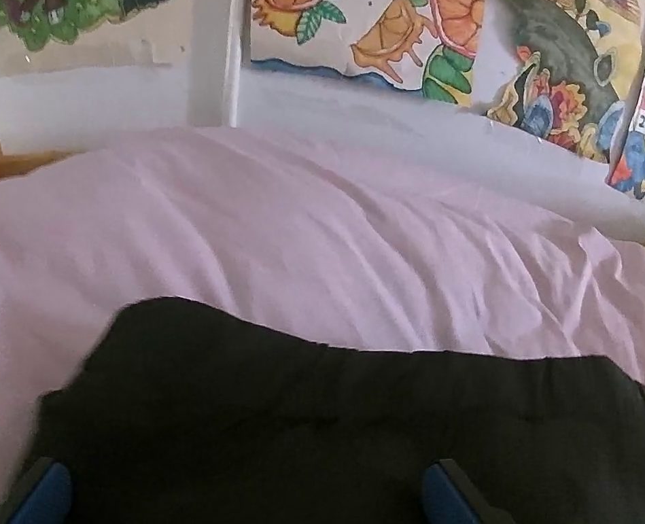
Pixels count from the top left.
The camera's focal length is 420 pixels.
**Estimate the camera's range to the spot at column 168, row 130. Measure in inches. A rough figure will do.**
The camera sees the spot at column 168, row 130 at a depth of 14 in.

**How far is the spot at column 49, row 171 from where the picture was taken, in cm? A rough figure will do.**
Seen from the camera, the spot at column 49, row 171 lies at a depth of 26 cm.

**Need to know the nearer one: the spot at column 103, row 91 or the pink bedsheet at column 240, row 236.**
Measured from the camera, the closer of the spot at column 103, row 91 and the pink bedsheet at column 240, row 236 is the pink bedsheet at column 240, row 236.

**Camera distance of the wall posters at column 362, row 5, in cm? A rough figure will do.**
From where the picture was taken, the wall posters at column 362, row 5 is about 39 cm away.

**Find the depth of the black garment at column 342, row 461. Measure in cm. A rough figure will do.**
Seen from the camera, the black garment at column 342, row 461 lies at a depth of 12 cm.

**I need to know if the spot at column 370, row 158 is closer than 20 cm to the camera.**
No.

